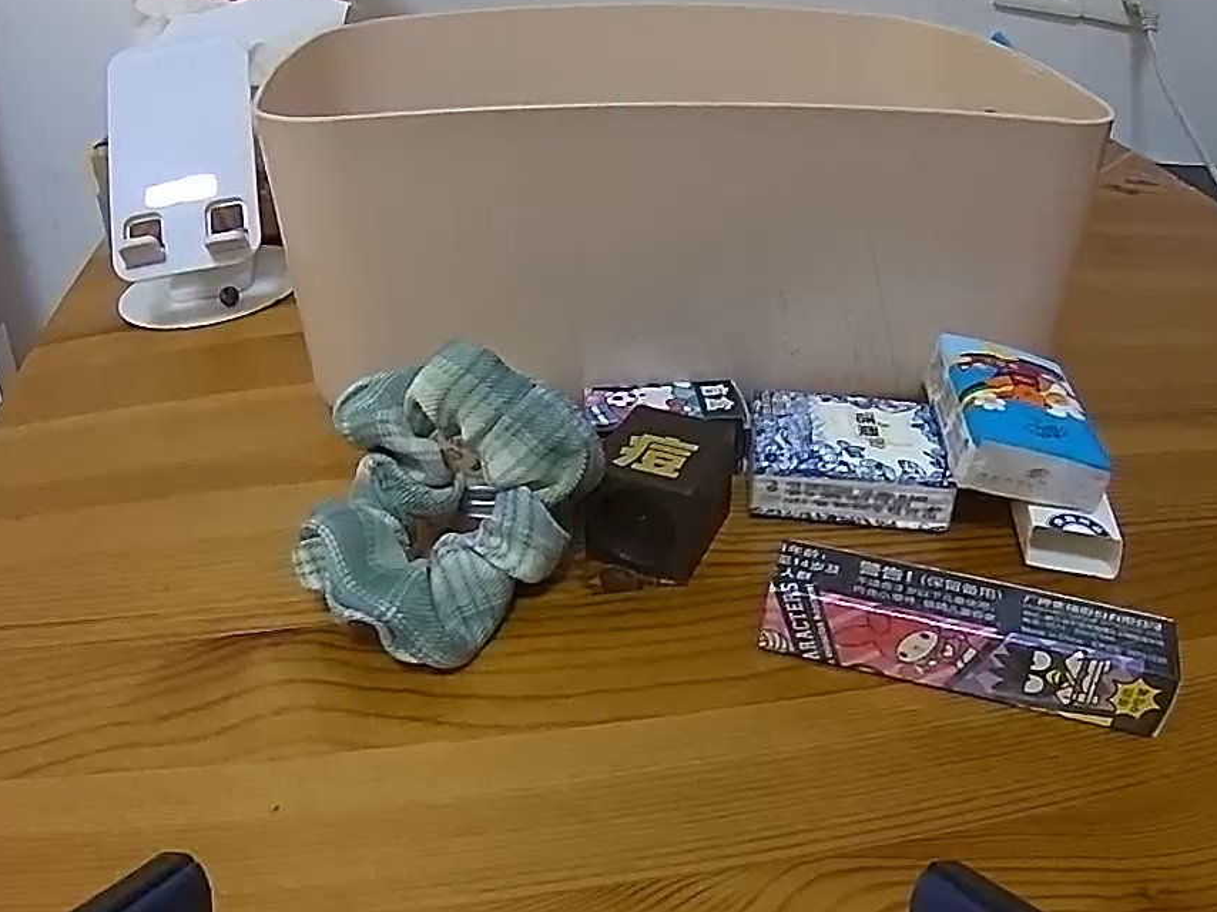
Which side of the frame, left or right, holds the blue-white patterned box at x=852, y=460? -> right
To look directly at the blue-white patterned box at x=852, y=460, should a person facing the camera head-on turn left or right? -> left
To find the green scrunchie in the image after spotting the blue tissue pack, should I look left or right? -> left
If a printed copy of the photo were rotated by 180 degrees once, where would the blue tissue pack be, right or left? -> left
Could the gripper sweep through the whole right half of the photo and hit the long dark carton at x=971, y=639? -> yes
